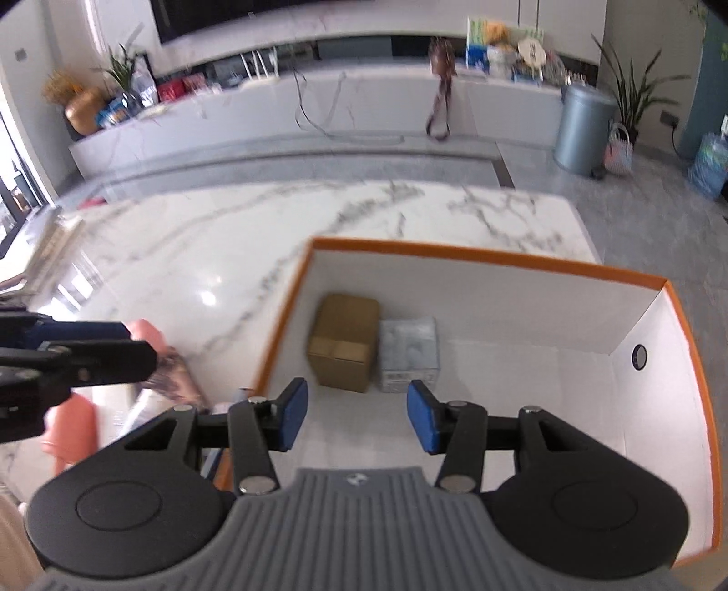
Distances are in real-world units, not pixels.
I'm wondering how far the spot at 407,336 is from the spot at 447,117. 148.8 cm
I'm wondering how far the spot at 609,272 is from the spot at 460,161. 127.4 cm
I'm wondering how far the spot at 544,221 is from the spot at 401,76. 125.0 cm
Is the distance from the camera to the spot at 460,161 greater than the distance to the spot at 407,336? Return a boolean. True
